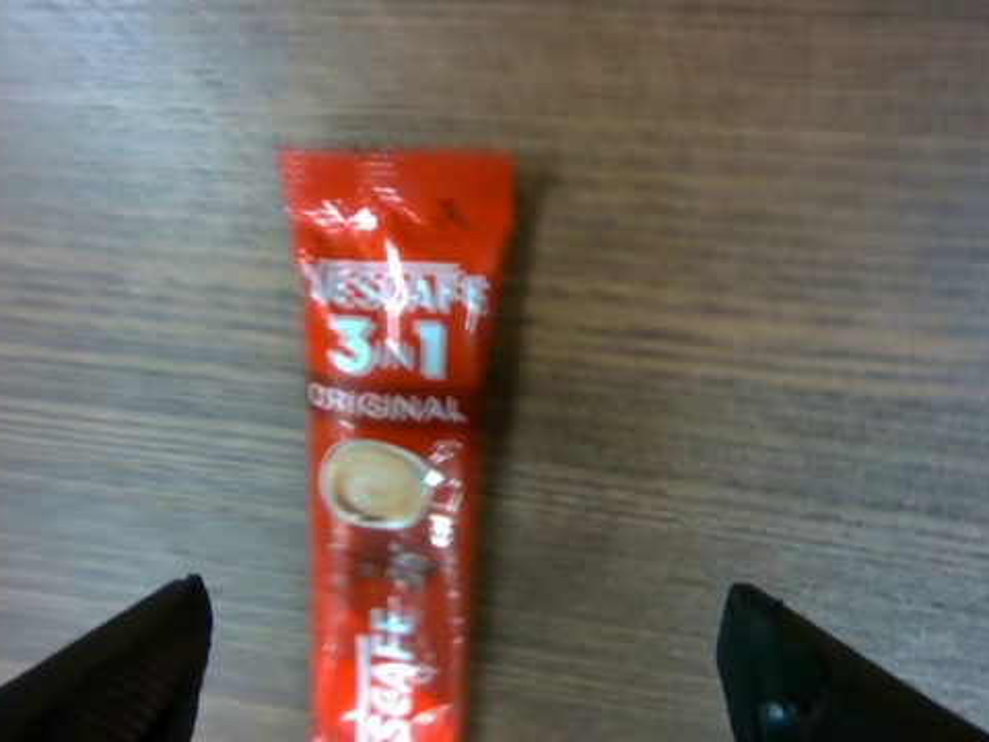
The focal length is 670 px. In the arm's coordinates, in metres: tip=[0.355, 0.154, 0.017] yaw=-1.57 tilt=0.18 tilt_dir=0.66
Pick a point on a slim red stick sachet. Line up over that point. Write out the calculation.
Slim red stick sachet: at (398, 215)
Where the gripper would land: (477, 538)
Error right in the image ≈ -0.011 m
Error up in the image ≈ 0.054 m
Image right, in the arm's axes = (cos(yaw), sin(yaw)) = (cos(-1.57), sin(-1.57)) = (0.001, -1.000)
Image up, in the arm's axes = (-sin(yaw), cos(yaw)) = (1.000, 0.001)
Move = error right × image right + error up × image up = -0.011 × (0.001, -1.000) + 0.054 × (1.000, 0.001) = (0.054, 0.011) m
Target = tip + move = (0.355, 0.154) + (0.054, 0.011) = (0.409, 0.165) m
Distance to move = √(0.054² + 0.011²) = 0.055 m
Lined up to begin with (within 0.02 m)? 0.055 ≥ 0.02, so no
